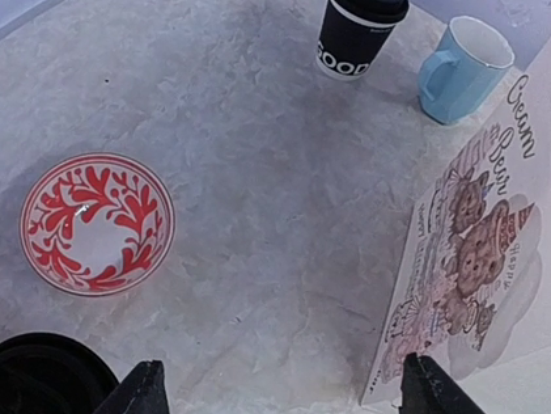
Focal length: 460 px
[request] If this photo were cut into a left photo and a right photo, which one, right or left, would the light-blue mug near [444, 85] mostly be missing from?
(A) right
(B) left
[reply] (B)
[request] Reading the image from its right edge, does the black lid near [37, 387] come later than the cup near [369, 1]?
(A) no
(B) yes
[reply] (B)
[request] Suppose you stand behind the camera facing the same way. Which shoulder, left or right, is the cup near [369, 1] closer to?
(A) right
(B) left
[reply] (A)
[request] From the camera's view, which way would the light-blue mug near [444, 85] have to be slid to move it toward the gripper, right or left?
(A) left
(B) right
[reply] (A)
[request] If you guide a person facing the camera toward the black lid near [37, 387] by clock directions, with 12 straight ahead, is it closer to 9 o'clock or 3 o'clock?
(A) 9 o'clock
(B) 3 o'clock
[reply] (B)
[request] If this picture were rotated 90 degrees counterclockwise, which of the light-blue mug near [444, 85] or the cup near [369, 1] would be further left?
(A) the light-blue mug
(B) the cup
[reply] (B)
